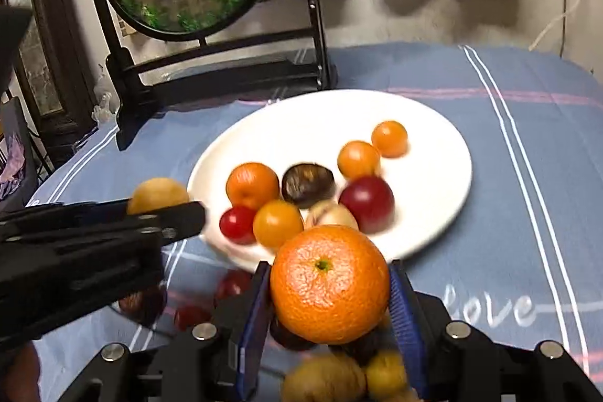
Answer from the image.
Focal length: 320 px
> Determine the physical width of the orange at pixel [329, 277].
about 1.6 inches
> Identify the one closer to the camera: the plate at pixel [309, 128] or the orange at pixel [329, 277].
the orange
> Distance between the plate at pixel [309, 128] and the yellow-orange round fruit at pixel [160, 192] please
about 8.8 inches
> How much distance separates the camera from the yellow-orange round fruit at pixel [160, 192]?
about 6.3 inches
